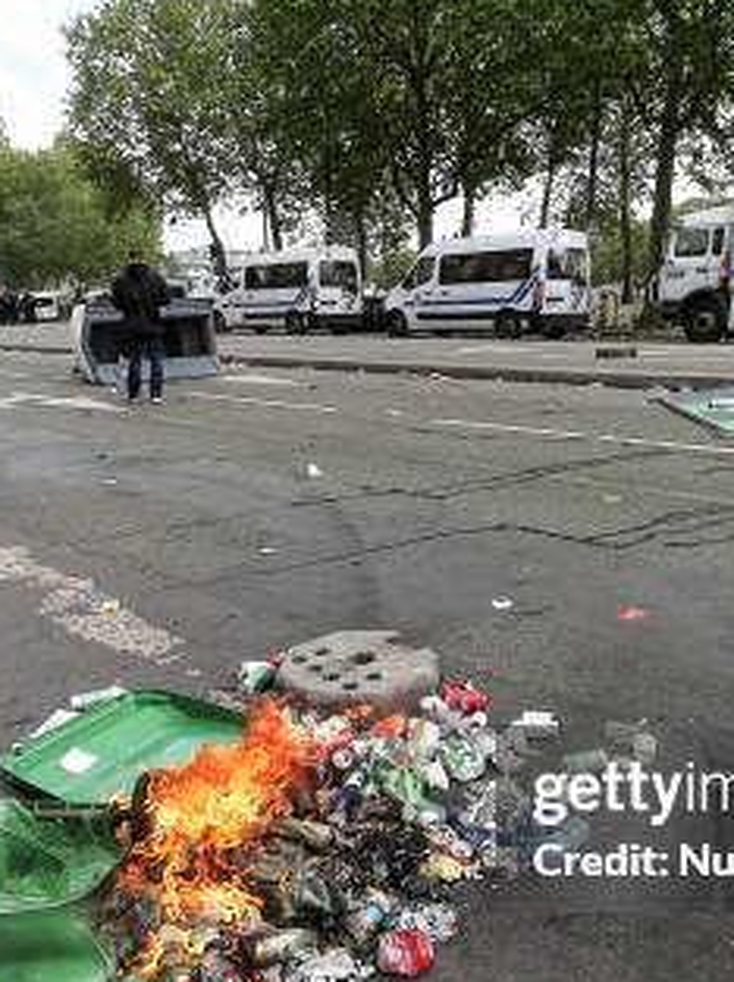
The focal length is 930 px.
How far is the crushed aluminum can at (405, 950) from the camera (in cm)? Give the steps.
Endpoints: (375, 954), (435, 954)
Real size: about 14.3 cm
Size in pixels = 435 - 375 = 60 px
Depth = focal length * real size / size in pixels = 930 * 14.3 / 60 = 221.7 cm
